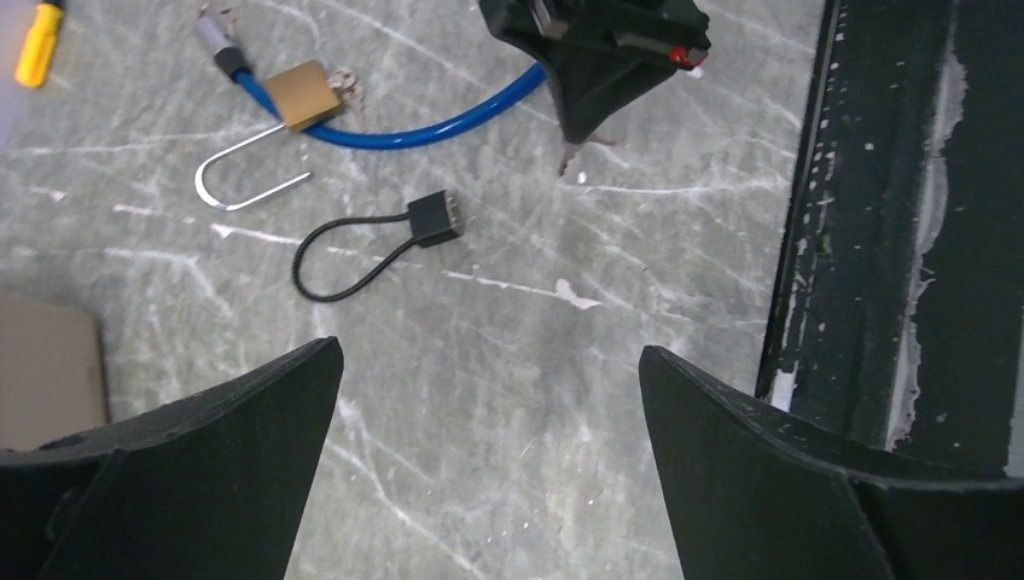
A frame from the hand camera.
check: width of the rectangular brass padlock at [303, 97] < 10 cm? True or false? True
